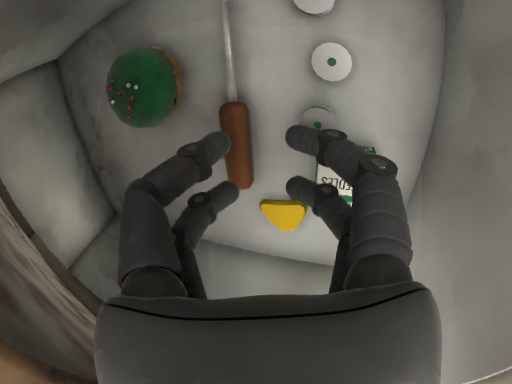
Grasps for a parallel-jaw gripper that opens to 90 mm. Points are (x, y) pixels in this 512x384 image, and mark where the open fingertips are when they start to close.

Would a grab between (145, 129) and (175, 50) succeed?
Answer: Yes

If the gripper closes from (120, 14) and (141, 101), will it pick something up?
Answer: No

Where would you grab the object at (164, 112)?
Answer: [[135, 39], [160, 131]]

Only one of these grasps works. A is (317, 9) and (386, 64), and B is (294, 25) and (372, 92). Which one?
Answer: B

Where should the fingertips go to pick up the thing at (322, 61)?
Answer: [[298, 71], [364, 53]]

